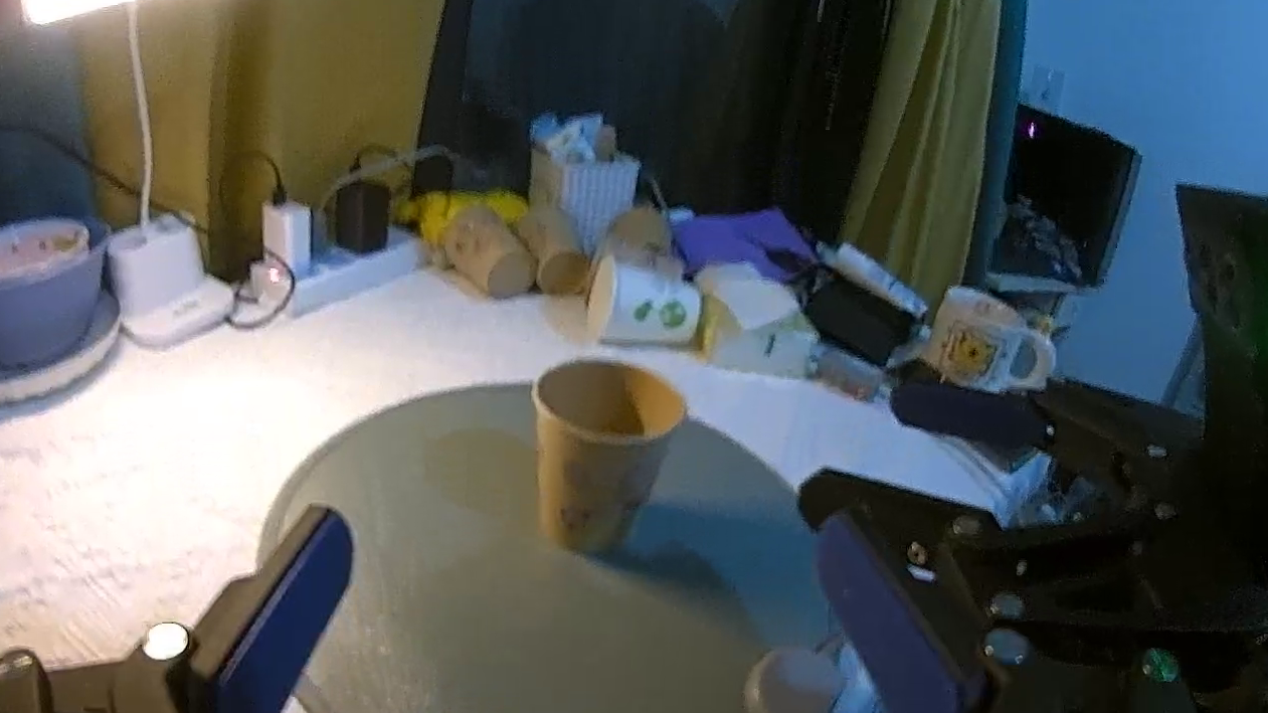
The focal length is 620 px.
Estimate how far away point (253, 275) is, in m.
0.508
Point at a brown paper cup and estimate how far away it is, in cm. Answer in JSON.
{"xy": [602, 457], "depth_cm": 26.8}
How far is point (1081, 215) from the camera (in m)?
1.323
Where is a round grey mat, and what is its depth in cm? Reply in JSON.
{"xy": [485, 656], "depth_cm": 24.6}
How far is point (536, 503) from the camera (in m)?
0.340
